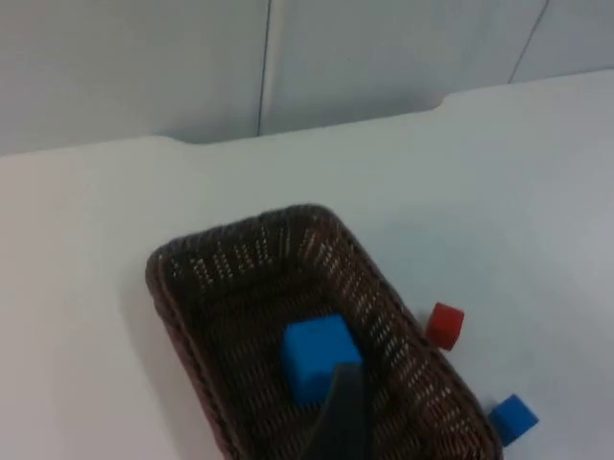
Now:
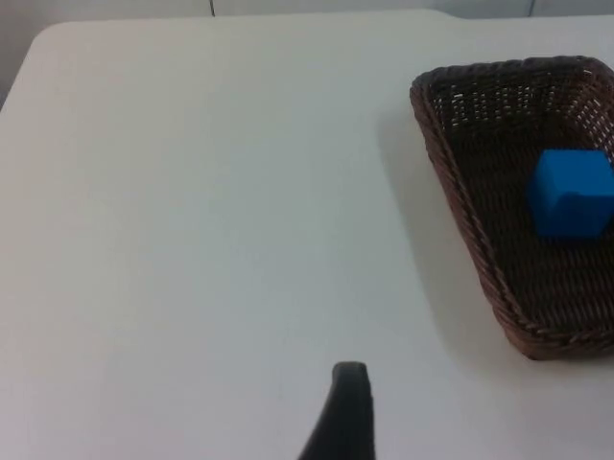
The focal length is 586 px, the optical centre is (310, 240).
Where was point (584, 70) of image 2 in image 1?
[313, 217]
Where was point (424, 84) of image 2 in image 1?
[159, 265]
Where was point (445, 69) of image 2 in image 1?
[181, 240]
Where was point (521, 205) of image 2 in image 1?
[277, 370]
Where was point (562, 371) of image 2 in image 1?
out of view
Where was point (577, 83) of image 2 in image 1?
[308, 229]
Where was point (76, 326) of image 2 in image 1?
out of view
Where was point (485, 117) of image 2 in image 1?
[230, 273]
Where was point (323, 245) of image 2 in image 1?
out of view
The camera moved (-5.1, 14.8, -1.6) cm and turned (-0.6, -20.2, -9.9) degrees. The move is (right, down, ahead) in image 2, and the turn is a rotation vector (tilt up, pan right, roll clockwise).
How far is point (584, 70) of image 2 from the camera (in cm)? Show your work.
Match in image 1: (313, 217)
Lens distortion: small
Without the rotation = (313, 217) rotated by (0.6, 20.2, 9.9) degrees = (533, 229)
Parallax in y = 229 - 70 = 159 px
Pixels from centre = 229 - 240 = -11 px
Depth = (focal length * move down - pixels from centre * move ahead) / parallax = (586 * 14.8 - (-11) * (-1.6)) / 159 = (8672.8 - 17.6) / 159 = 8655.2 / 159 = 54.4 cm
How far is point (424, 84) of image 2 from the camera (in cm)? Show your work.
Match in image 1: (159, 265)
Lens distortion: small
Without the rotation = (159, 265) rotated by (0.6, 20.2, 9.9) degrees = (367, 250)
Parallax in y = 250 - 84 = 166 px
Pixels from centre = 250 - 240 = 10 px
Depth = (focal length * move down - pixels from centre * move ahead) / parallax = (586 * 14.8 - 10 * (-1.6)) / 166 = (8672.8 - (-16)) / 166 = 8688.8 / 166 = 52.3 cm
